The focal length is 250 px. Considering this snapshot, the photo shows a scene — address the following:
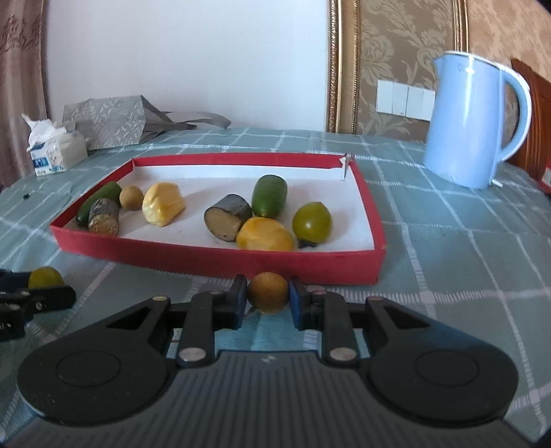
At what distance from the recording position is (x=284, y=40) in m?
0.625

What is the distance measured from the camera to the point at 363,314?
0.276 feet

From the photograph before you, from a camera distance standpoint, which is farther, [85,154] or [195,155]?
[85,154]

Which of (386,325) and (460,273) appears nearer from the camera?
(386,325)

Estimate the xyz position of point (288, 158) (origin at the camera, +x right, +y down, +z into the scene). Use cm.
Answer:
(2.8, -7.8, 33.2)

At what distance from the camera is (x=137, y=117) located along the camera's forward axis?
19.99 inches

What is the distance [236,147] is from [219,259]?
33.2cm

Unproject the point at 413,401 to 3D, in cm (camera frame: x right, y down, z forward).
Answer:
(3.0, 3.8, 3.6)

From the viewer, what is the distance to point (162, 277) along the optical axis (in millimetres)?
193

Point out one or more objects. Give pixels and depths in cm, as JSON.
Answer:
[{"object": "small brown fruit", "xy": [267, 292], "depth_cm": 12.2}, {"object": "red box", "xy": [220, 267], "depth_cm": 18.3}, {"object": "blue kettle", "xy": [471, 124], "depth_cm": 30.8}]

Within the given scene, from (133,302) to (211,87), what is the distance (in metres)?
0.743

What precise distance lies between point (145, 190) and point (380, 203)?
0.308 meters

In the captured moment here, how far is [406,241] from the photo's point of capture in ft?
0.755

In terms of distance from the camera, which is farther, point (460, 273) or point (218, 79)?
point (218, 79)

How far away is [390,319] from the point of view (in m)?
0.070

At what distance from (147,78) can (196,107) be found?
9.00 inches

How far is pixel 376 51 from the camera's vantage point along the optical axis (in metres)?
0.520

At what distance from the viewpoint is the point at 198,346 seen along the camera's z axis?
0.198 ft
